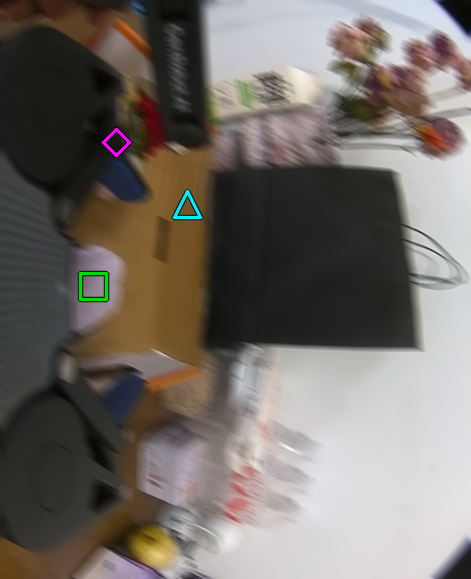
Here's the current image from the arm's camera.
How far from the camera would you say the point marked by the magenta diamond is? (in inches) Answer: 3.0 inches.
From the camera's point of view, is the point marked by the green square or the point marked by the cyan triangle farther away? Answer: The point marked by the cyan triangle.
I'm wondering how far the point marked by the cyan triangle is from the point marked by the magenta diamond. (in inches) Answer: 10.7 inches.
